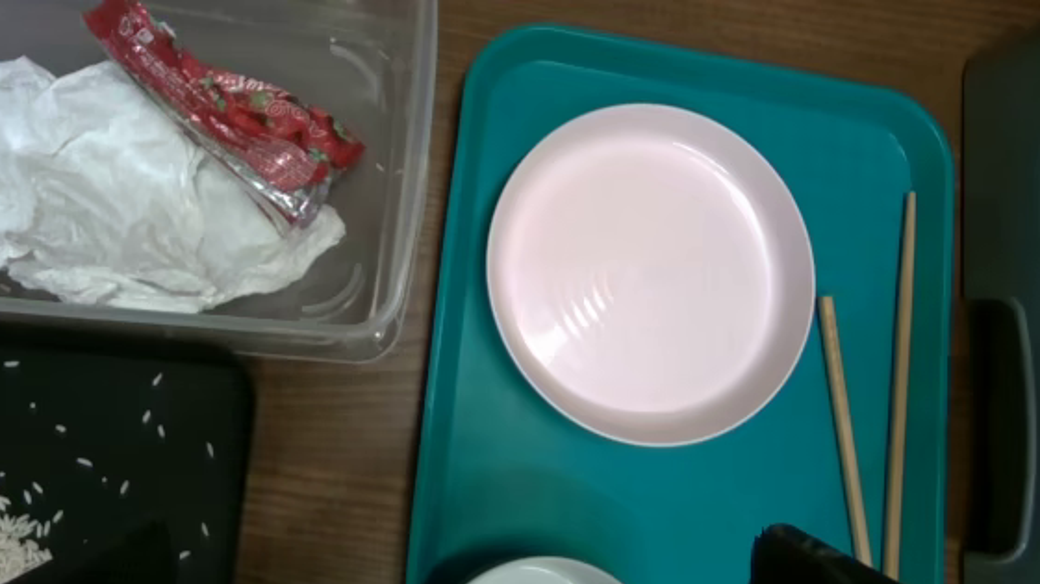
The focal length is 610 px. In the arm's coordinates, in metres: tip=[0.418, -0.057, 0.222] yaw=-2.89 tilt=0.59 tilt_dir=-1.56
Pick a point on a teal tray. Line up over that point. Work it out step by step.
Teal tray: at (532, 488)
Spot straight below the gripper: (396, 446)
Error right in the image ≈ 0.074 m
Error up in the image ≈ -0.023 m
Image right, in the arm's axes = (cos(yaw), sin(yaw)) = (cos(-2.89), sin(-2.89)) = (-0.969, -0.249)
Image up, in the arm's axes = (-sin(yaw), cos(yaw)) = (0.249, -0.969)
Move = error right × image right + error up × image up = 0.074 × (-0.969, -0.249) + (-0.023) × (0.249, -0.969) = (-0.077, 0.004) m
New position = tip + move = (0.418, -0.057) + (-0.077, 0.004) = (0.341, -0.053) m
Distance to move = √((-0.077)² + 0.004²) = 0.077 m
Lined up before moving (within 0.02 m)? 0.077 ≥ 0.02, so no
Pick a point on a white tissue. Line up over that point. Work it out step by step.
White tissue: at (76, 195)
Spot straight below the gripper: (396, 446)
Error right in the image ≈ -0.154 m
Error up in the image ≈ 0.117 m
Image right, in the arm's axes = (cos(yaw), sin(yaw)) = (cos(-2.89), sin(-2.89)) = (-0.969, -0.249)
Image up, in the arm's axes = (-sin(yaw), cos(yaw)) = (0.249, -0.969)
Move = error right × image right + error up × image up = -0.154 × (-0.969, -0.249) + 0.117 × (0.249, -0.969) = (0.178, -0.075) m
New position = tip + move = (0.418, -0.057) + (0.178, -0.075) = (0.596, -0.132) m
Distance to move = √(0.178² + (-0.075)²) = 0.193 m
Lined up before moving (within 0.02 m)? 0.193 ≥ 0.02, so no
